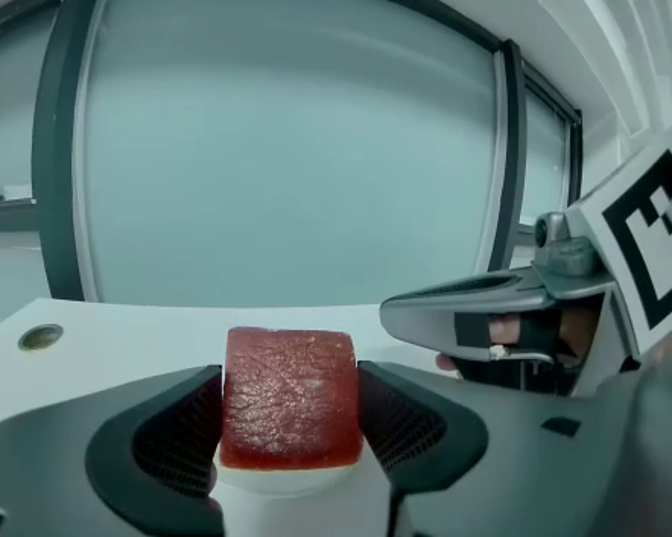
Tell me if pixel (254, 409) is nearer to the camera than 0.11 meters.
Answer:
yes
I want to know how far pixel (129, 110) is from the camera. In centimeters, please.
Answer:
40.8 centimeters from the camera.
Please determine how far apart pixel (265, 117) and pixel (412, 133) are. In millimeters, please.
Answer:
They're about 508 millimeters apart.
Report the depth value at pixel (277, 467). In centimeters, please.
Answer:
It's 7.4 centimeters away.
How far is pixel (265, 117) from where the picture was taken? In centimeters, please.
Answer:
About 56.7 centimeters.
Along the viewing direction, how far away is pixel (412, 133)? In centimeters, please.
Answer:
Pixel (412, 133) sits about 73.8 centimeters away.
